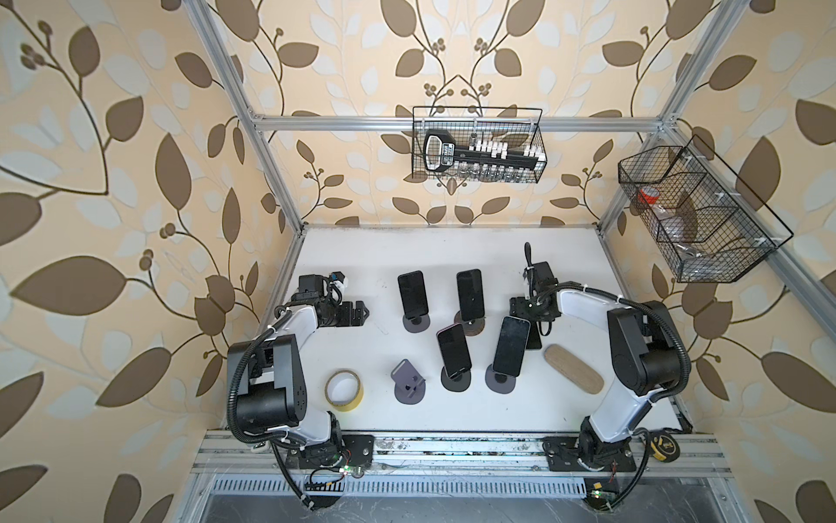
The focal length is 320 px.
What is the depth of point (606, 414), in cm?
61.0
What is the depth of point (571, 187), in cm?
112.8
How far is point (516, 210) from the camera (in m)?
1.207
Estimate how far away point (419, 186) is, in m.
1.126
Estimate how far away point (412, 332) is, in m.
0.954
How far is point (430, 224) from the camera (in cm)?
125.8
